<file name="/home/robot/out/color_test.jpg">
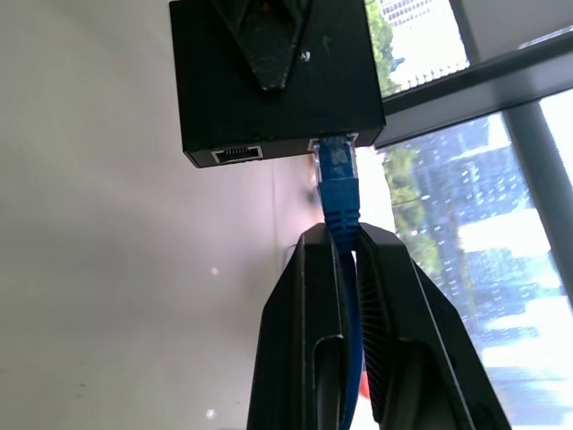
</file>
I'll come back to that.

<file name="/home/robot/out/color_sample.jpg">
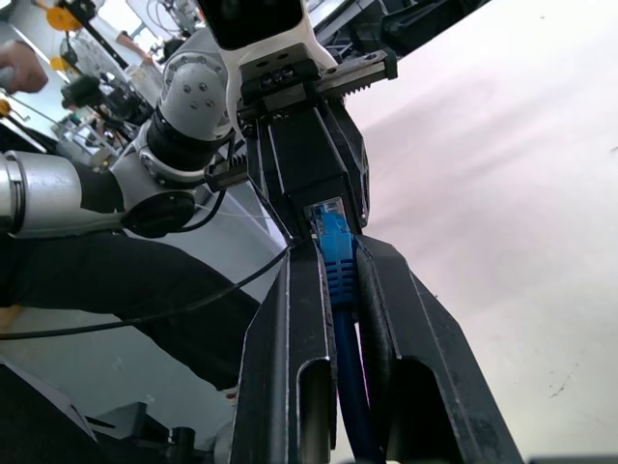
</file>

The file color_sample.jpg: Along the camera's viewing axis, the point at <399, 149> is 38.1 cm out.
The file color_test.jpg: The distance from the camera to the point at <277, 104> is 9.0 cm.
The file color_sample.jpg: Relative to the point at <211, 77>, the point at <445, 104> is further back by 13.2 cm.
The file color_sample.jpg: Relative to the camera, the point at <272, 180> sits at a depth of 13.1 cm.
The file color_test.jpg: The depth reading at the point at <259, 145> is 9.6 cm.
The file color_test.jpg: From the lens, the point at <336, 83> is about 9.1 cm away.
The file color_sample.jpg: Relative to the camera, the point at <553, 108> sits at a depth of 28.9 cm.
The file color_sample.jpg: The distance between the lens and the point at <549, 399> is 17.4 cm.
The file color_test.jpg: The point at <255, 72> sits 8.7 cm from the camera.
